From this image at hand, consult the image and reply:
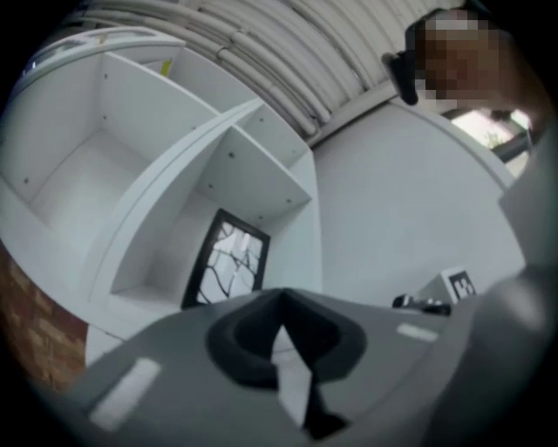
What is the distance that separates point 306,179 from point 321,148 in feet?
3.25

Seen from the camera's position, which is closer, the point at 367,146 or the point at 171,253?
the point at 171,253

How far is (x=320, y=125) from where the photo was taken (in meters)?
1.05

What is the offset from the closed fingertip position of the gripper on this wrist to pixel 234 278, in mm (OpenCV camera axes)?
(-74, 30, 71)

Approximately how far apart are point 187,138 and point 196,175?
112mm

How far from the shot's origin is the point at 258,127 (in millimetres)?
449

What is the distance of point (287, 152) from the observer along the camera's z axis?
53.0 cm

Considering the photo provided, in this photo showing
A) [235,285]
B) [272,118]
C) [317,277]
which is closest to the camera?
[235,285]

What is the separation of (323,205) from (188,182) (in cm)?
75.1

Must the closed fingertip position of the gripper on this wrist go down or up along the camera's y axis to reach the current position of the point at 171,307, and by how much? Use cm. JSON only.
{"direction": "down", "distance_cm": 14.2}

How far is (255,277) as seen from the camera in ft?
0.68

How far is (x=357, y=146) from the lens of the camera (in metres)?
0.82

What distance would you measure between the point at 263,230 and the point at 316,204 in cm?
20.1

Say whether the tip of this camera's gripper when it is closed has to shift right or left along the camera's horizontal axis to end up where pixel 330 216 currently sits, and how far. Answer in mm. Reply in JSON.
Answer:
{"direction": "right", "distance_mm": 282}

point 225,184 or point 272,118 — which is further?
point 272,118

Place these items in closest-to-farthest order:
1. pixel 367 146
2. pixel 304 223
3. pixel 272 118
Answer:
pixel 304 223 → pixel 272 118 → pixel 367 146

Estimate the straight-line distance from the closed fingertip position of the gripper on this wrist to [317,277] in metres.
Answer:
0.15

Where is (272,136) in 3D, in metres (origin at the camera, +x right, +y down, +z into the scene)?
(-0.030, -0.350, 0.478)

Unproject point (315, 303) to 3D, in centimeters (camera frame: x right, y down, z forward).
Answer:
(2.2, 5.1, 7.4)

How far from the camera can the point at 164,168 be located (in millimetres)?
105

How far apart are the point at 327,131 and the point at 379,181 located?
82.0cm

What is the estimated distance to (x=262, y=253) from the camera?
0.23 metres

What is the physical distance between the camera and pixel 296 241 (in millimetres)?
311

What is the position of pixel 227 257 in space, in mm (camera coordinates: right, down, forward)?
(-77, 51, 185)

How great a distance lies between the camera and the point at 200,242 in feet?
1.07

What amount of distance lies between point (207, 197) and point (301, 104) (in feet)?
4.56

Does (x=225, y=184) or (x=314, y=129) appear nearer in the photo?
(x=225, y=184)
